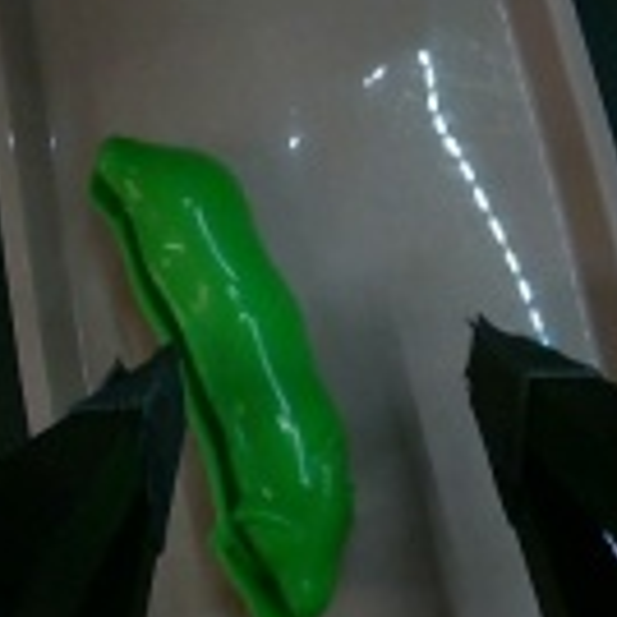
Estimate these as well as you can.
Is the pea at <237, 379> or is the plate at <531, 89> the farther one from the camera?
The plate.
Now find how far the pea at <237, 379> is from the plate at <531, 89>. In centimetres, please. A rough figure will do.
Roughly 10 cm in a straight line.
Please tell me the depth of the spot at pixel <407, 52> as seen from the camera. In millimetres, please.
189 mm from the camera.
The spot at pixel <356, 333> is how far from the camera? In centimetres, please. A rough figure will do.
Somewhere near 18 cm.
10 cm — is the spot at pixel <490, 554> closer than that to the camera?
no
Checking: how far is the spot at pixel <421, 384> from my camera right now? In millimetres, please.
It's 178 mm away.
